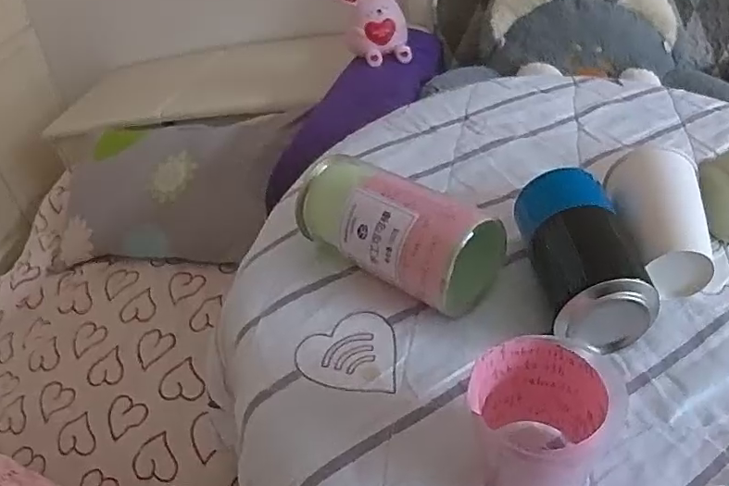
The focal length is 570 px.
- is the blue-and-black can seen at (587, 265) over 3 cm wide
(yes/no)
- Yes.
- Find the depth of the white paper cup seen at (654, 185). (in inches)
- Close to 13.9 in.
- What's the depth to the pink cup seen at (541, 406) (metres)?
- Roughly 0.294 m.
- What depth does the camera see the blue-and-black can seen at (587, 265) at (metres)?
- That's 0.309 m.
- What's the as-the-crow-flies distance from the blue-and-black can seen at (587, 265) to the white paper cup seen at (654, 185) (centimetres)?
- Straight line: 9.6 cm.
